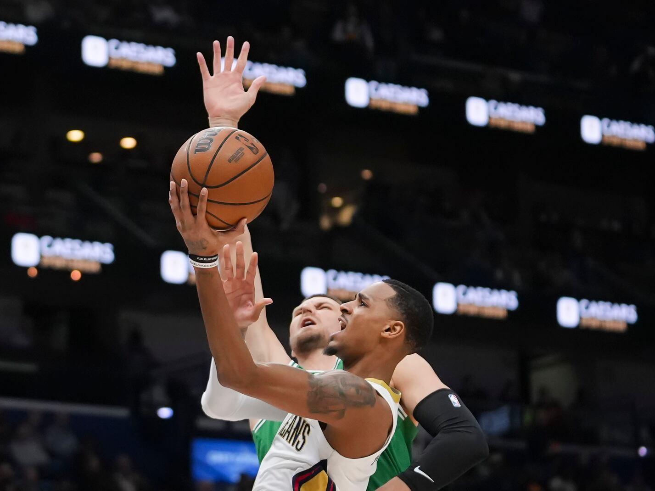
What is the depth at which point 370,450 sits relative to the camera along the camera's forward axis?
3483mm

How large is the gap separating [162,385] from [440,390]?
8957 mm

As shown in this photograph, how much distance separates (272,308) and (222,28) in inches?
136

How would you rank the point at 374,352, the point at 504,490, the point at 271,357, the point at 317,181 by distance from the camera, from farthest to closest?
the point at 317,181, the point at 504,490, the point at 271,357, the point at 374,352

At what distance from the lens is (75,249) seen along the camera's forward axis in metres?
11.9

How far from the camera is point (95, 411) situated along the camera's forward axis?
497 inches

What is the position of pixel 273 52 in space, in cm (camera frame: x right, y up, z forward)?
(-64, 231, 1346)

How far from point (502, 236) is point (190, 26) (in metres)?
5.01

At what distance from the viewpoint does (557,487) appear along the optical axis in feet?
44.5

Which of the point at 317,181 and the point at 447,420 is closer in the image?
the point at 447,420

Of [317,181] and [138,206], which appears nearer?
[138,206]

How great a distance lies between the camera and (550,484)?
13.6 metres

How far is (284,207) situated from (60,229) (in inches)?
118

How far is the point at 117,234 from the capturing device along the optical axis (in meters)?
12.3

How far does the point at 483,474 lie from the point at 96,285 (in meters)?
5.28

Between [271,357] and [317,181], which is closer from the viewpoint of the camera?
[271,357]

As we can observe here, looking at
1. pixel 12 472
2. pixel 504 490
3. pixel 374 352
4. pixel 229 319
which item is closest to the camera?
pixel 229 319

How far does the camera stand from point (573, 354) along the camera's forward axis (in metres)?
17.1

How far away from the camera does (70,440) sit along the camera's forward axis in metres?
12.0

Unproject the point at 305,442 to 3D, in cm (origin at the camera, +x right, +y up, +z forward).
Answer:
(-7, -64, 363)

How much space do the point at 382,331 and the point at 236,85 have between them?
3.52 feet

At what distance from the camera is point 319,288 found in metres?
12.9

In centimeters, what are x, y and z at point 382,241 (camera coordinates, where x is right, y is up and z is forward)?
(67, 5, 1377)
